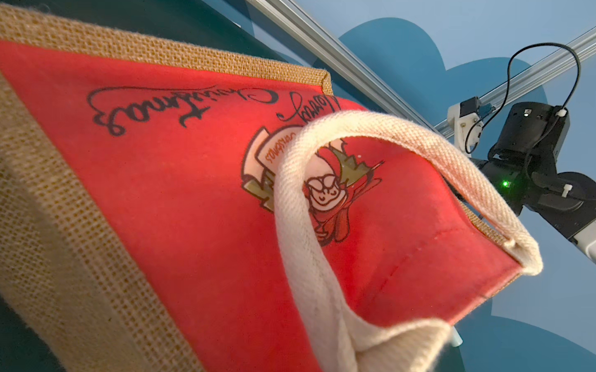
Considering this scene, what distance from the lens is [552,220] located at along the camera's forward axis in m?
0.291

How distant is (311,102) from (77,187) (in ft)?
0.507

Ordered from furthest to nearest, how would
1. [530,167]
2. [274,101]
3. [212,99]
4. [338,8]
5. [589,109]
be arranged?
[589,109] > [338,8] > [530,167] > [274,101] > [212,99]

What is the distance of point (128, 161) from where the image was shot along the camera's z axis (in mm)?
120

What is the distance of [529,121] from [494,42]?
27.0 cm

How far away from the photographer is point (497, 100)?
60.9cm

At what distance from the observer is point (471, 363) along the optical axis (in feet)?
1.912

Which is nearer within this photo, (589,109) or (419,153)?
(419,153)

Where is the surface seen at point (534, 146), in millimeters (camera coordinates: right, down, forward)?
(294, -46, 324)

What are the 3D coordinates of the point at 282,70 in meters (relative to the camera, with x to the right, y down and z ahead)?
(-0.011, -0.088, 0.243)

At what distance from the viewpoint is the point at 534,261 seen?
0.118m

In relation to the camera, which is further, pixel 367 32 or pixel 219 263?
pixel 367 32

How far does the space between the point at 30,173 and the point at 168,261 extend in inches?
1.97

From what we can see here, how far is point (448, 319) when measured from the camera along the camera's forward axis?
0.094 meters

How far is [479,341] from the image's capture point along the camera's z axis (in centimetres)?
57.8

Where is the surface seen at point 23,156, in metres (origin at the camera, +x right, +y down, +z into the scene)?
(-0.091, -0.009, 0.104)

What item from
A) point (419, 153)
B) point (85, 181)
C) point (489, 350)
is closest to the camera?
point (85, 181)

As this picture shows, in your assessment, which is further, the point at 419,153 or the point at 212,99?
the point at 212,99

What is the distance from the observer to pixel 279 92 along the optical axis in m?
0.209

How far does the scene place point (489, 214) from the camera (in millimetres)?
130

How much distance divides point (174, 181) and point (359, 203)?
0.314 ft

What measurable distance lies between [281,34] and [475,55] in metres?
0.379

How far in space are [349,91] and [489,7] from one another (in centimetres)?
26.1
